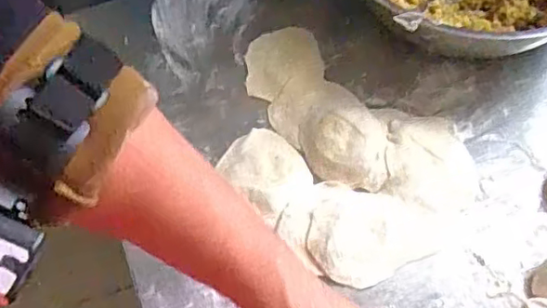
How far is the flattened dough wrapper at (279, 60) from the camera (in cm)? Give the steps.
Endpoints: (245, 65), (324, 65)
Actual size ≈ 7.2 cm
Apparent size = 324 - 245 = 79 px
Focal length ≈ 600 px
Depth = focal length · actual size / apparent size = 600 · 7.2 / 79 = 54.7 cm
